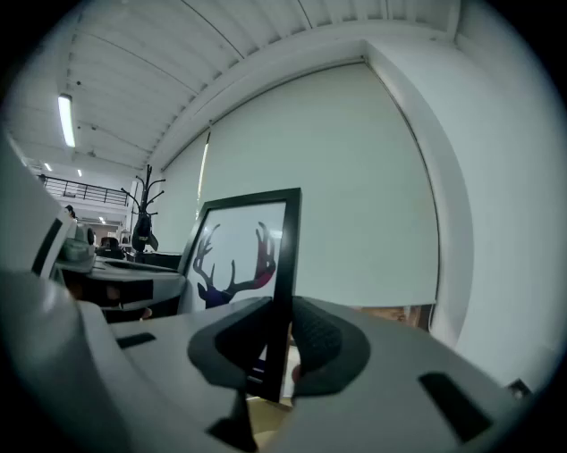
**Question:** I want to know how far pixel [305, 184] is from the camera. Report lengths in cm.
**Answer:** 74.4

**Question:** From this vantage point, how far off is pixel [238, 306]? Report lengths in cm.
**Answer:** 8.6

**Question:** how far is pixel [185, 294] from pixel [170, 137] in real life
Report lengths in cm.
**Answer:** 243.0

